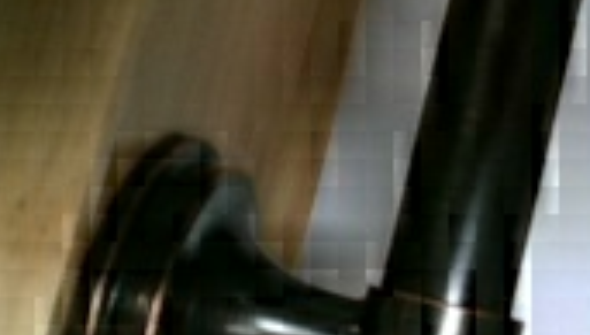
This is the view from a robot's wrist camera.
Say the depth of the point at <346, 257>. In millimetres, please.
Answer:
~246 mm
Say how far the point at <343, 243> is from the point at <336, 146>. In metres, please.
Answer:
~0.023 m
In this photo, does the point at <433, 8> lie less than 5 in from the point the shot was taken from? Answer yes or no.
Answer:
No
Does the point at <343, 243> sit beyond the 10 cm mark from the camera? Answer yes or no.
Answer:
Yes
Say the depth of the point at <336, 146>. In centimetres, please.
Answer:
~24.9 cm
